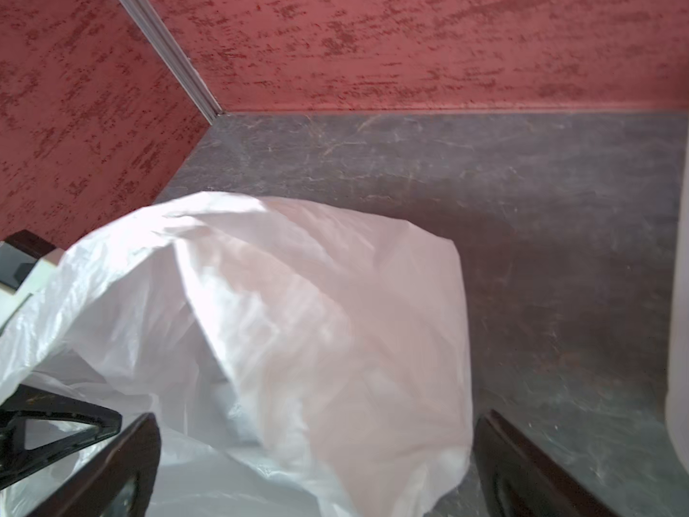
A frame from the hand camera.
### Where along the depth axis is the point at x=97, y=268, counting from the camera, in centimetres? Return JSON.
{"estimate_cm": 15.9}

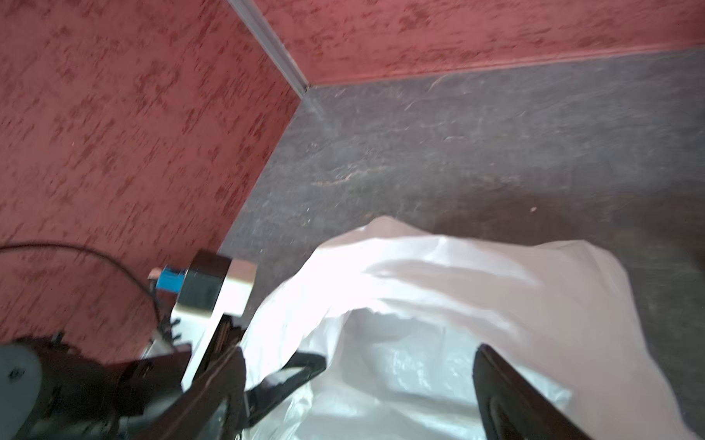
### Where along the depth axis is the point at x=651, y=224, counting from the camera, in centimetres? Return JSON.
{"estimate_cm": 31.5}

